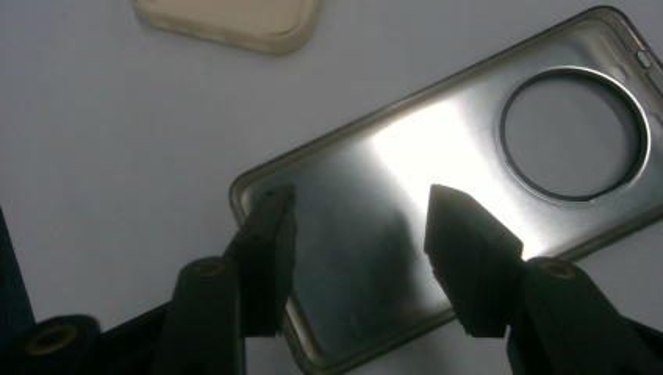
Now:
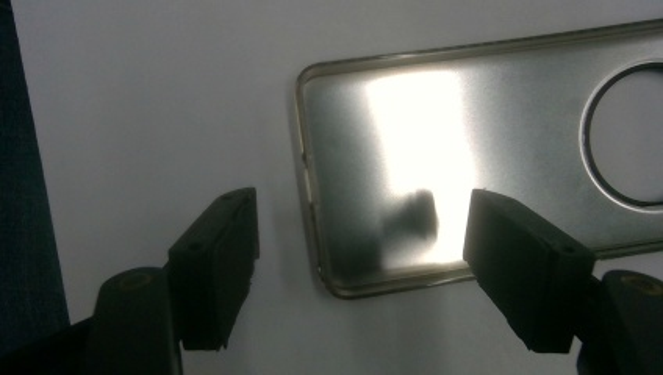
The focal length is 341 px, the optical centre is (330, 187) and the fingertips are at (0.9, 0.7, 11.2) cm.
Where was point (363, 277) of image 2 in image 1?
[346, 349]
